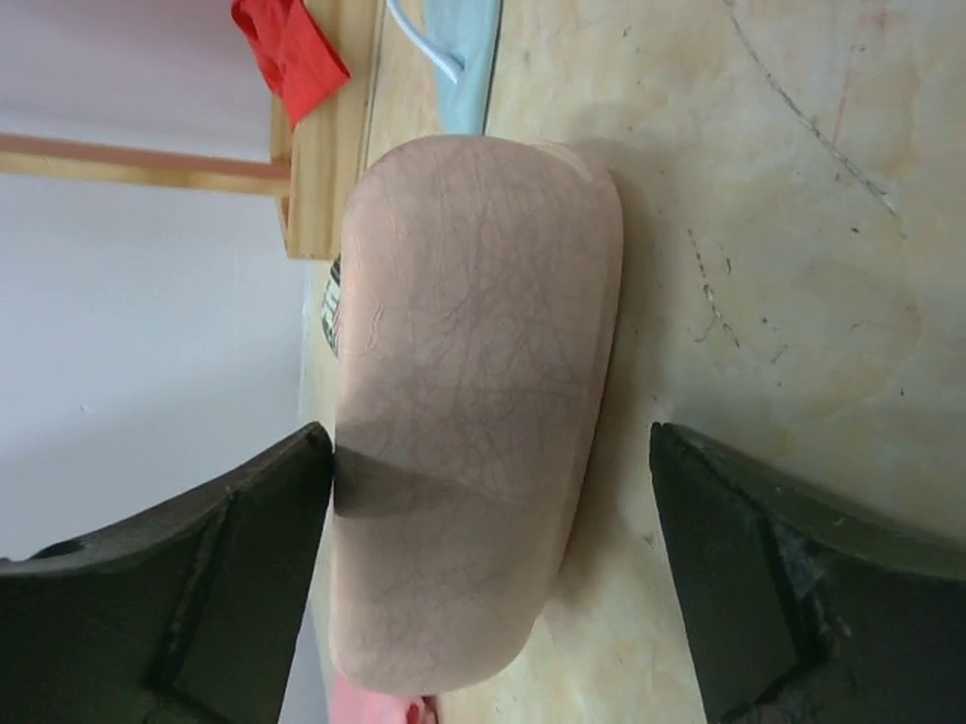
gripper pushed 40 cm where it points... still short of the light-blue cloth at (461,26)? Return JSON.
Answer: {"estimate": false}
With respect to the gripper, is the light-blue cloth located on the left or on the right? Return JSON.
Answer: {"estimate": "left"}
